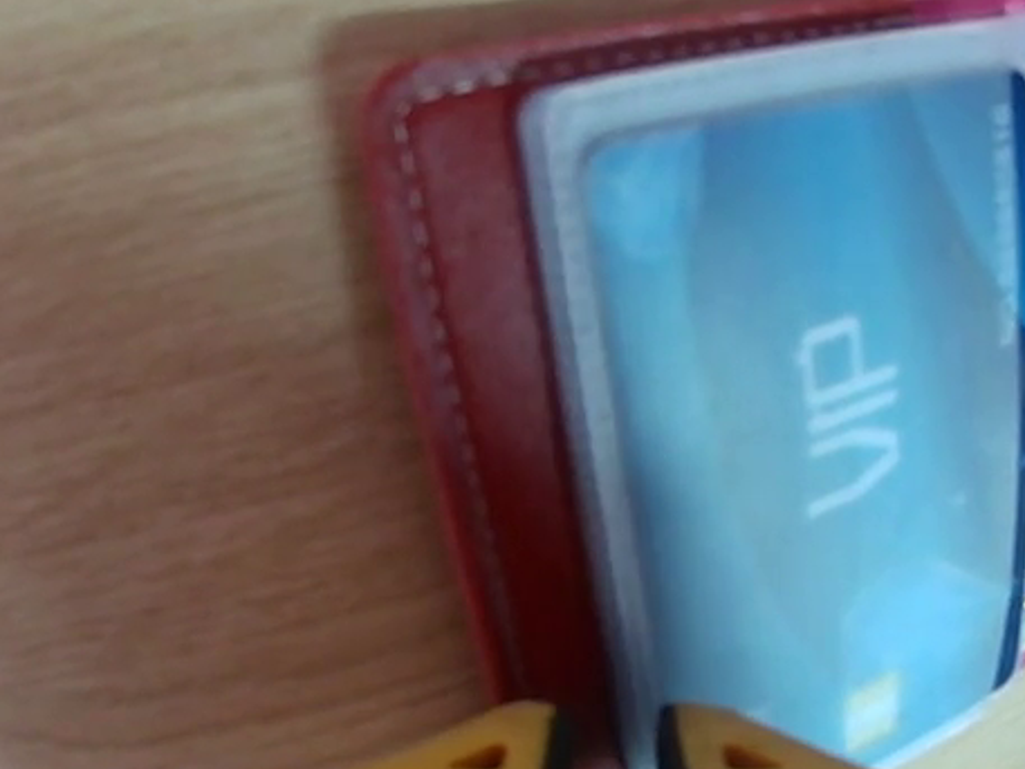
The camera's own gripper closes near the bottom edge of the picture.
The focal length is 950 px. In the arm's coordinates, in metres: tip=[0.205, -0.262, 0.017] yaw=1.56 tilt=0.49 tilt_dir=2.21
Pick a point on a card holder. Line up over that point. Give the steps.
Card holder: at (532, 162)
Going straight down, the gripper lands at: (606, 717)
Gap right in the picture ~ -0.008 m
Gap up in the picture ~ 0.058 m
Picture right, in the arm's axes = (cos(yaw), sin(yaw)) = (cos(1.56), sin(1.56)) = (0.011, 1.000)
Picture up, in the arm's axes = (-sin(yaw), cos(yaw)) = (-1.000, 0.011)
Move = gap right * picture right + gap up * picture up = -0.008 * (0.011, 1.000) + 0.058 * (-1.000, 0.011) = (-0.058, -0.007) m
Goal = tip + move = (0.205, -0.262) + (-0.058, -0.007) = (0.147, -0.269) m
Distance to move = sqrt((-0.058)**2 + (-0.007)**2) = 0.058 m
Lined up to begin with (within 0.02 m)? 0.058 >= 0.02, so no
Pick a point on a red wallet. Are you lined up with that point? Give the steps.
Red wallet: at (445, 167)
Going straight down, the gripper lands at: (606, 717)
Gap right in the picture ~ -0.015 m
Gap up in the picture ~ 0.058 m
Picture right, in the arm's axes = (cos(yaw), sin(yaw)) = (cos(1.56), sin(1.56)) = (0.011, 1.000)
Picture up, in the arm's axes = (-sin(yaw), cos(yaw)) = (-1.000, 0.011)
Move = gap right * picture right + gap up * picture up = -0.015 * (0.011, 1.000) + 0.058 * (-1.000, 0.011) = (-0.058, -0.014) m
Goal = tip + move = (0.205, -0.262) + (-0.058, -0.014) = (0.147, -0.276) m
Distance to move = sqrt((-0.058)**2 + (-0.014)**2) = 0.060 m
Lined up (within 0.02 m)? 0.060 >= 0.02, so no
